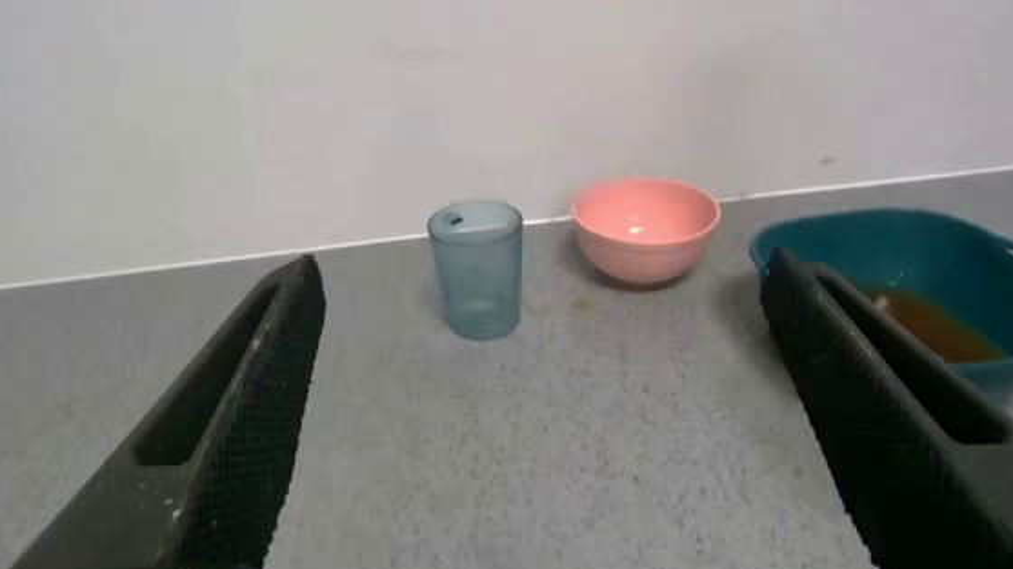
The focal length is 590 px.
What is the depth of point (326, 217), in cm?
71.2
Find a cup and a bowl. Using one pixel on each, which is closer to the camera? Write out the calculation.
Cup: pixel (481, 313), depth ~ 53.8 cm
Bowl: pixel (646, 219), depth ~ 65.2 cm
Depths: 53.8 < 65.2
Closer: cup
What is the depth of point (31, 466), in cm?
46.2
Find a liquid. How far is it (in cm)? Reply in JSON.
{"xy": [926, 319], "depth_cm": 51.2}
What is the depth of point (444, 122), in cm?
66.9
